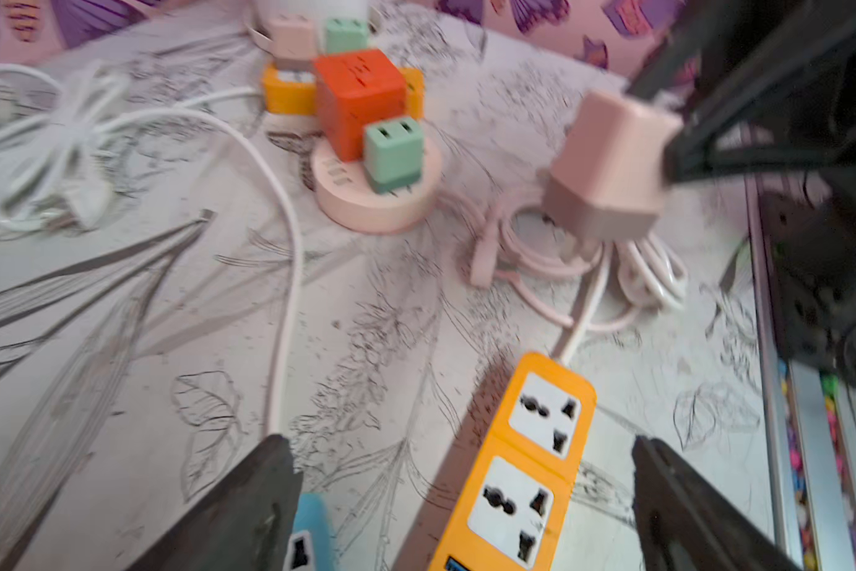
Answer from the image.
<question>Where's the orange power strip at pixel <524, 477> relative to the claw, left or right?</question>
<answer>That's right.</answer>
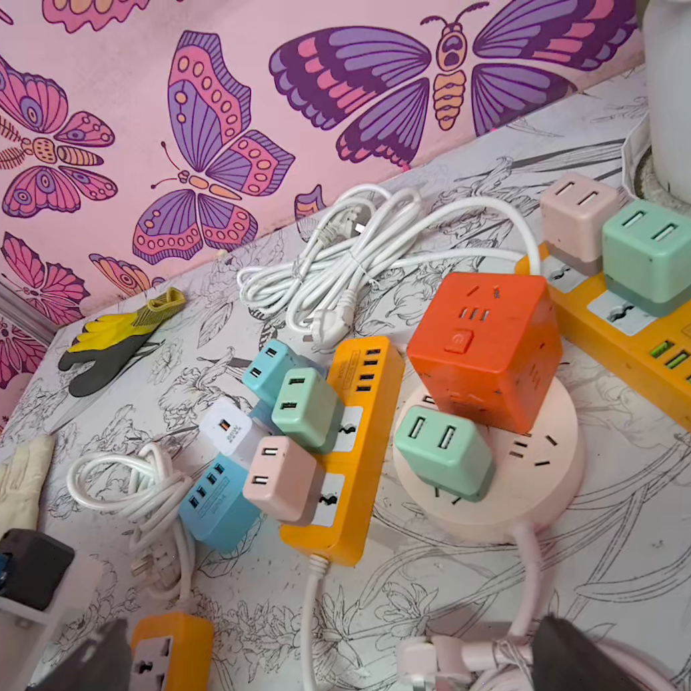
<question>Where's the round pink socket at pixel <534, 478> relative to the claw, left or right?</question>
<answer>That's right.</answer>
